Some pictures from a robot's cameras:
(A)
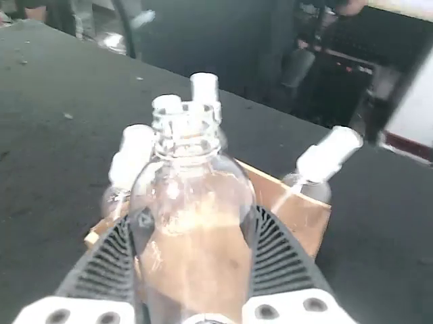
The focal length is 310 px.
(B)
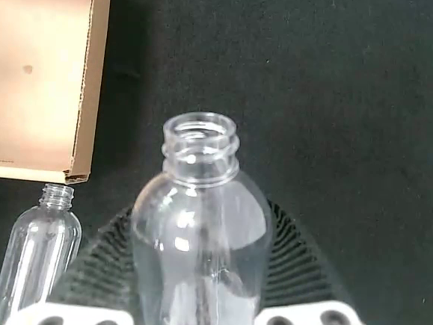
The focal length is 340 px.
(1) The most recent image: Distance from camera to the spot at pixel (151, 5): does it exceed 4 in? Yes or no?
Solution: Yes.
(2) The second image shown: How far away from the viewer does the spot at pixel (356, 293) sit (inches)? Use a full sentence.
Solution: Along the camera's viewing axis, the spot at pixel (356, 293) is 10.6 in out.
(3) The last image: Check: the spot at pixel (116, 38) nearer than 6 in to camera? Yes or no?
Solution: No.
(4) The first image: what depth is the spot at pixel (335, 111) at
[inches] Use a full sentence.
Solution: The estimated depth of the spot at pixel (335, 111) from the camera is 54.0 in.
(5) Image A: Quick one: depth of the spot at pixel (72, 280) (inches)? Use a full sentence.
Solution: The spot at pixel (72, 280) sits 3.3 in from the camera.
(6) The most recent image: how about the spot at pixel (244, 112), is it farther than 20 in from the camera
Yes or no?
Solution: No.
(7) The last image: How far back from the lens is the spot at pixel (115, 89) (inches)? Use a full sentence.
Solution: The distance from the camera to the spot at pixel (115, 89) is 9.9 in.
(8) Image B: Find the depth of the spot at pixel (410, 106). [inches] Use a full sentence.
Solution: The distance between the lens and the spot at pixel (410, 106) is 10.8 in.
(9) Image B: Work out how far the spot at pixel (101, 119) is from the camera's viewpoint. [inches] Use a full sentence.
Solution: Along the camera's viewing axis, the spot at pixel (101, 119) is 9.8 in out.
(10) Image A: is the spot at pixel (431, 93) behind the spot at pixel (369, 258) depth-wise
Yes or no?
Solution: Yes.
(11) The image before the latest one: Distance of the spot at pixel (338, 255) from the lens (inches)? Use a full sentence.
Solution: In camera coordinates, the spot at pixel (338, 255) has a depth of 11.5 in.
